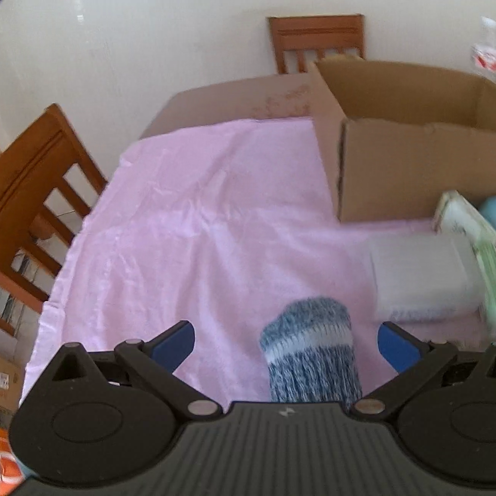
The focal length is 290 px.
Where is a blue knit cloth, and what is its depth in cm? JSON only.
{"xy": [307, 345], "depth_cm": 15.2}
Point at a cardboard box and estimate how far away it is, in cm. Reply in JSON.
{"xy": [403, 133], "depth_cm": 17.8}
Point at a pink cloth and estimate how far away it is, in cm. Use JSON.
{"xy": [214, 226], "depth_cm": 26.7}
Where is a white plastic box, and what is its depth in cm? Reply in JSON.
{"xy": [428, 276], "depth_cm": 17.5}
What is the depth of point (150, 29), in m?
0.77
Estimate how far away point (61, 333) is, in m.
0.20
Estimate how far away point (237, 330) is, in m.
0.20
